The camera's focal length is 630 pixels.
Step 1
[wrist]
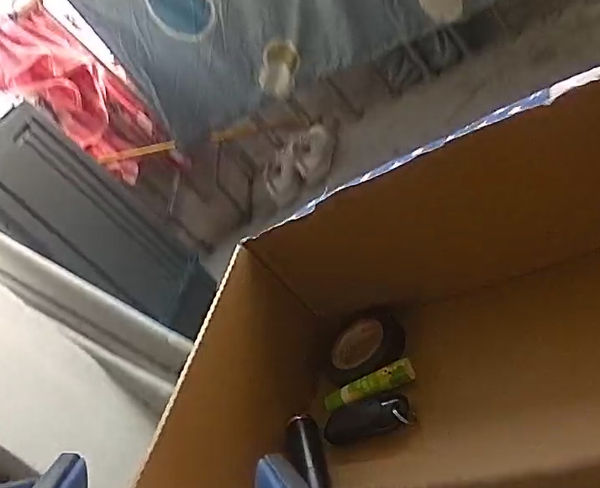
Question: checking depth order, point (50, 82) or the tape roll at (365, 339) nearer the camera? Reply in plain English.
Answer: Comparing point (50, 82) with the tape roll at (365, 339), the nearer to the camera is the tape roll at (365, 339).

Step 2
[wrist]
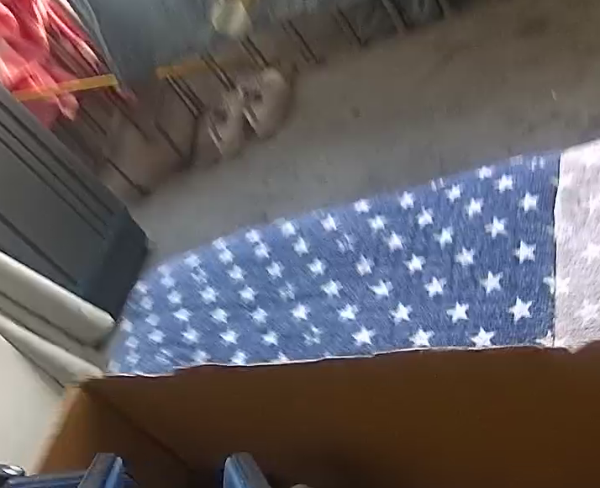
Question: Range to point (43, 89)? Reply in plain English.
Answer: In this image, the depth of point (43, 89) is roughly 1979 millimetres.

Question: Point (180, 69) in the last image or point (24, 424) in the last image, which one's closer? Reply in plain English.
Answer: The nearer to the camera, of point (24, 424) in the last image and point (180, 69) in the last image, is point (24, 424) in the last image.

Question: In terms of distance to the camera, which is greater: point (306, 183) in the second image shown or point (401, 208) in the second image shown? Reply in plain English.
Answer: Between point (306, 183) in the second image shown and point (401, 208) in the second image shown, the one lying at greater depth is point (306, 183) in the second image shown.

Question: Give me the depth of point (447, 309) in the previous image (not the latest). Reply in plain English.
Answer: The range from the camera to point (447, 309) in the previous image (not the latest) is 485 millimetres.

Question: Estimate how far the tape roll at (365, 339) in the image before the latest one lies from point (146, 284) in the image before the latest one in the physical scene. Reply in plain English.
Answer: The distance of point (146, 284) in the image before the latest one from the tape roll at (365, 339) in the image before the latest one is about 1226 millimetres.

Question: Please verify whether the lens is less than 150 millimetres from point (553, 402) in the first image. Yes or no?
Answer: No

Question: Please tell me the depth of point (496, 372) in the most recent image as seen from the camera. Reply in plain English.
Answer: In camera coordinates, point (496, 372) in the most recent image has a depth of 215 millimetres.

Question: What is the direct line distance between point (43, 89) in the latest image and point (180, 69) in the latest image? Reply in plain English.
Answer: A straight line from point (43, 89) in the latest image to point (180, 69) in the latest image would be 480 millimetres long.

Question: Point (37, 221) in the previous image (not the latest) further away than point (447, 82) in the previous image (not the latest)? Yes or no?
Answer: No

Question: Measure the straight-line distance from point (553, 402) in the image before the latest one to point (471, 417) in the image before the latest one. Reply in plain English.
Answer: The 3D distance between point (553, 402) in the image before the latest one and point (471, 417) in the image before the latest one comes to 59 millimetres.

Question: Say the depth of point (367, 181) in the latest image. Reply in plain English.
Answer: The distance between the lens and point (367, 181) in the latest image is 1398 millimetres.

